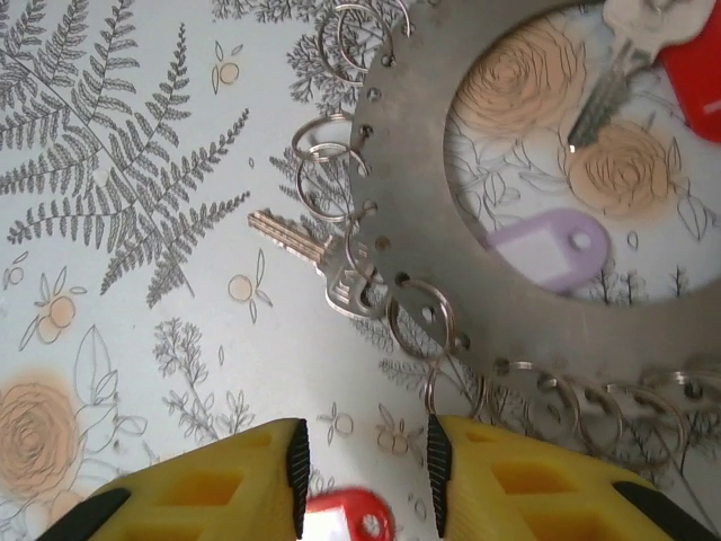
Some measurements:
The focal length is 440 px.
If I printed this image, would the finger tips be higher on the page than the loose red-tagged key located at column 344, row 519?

Yes.

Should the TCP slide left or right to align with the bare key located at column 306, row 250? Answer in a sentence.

With the gripper as reference, the bare key located at column 306, row 250 sits to the left.

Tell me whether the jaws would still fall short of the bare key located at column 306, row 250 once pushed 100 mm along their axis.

no

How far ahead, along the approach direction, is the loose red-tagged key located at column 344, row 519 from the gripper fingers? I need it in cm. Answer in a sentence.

Counting only the direction the gripper points, the loose red-tagged key located at column 344, row 519 is ahead of the jaw tips by 1.3 cm.

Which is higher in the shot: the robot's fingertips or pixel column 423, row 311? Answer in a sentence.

Pixel column 423, row 311 is higher in the shot.

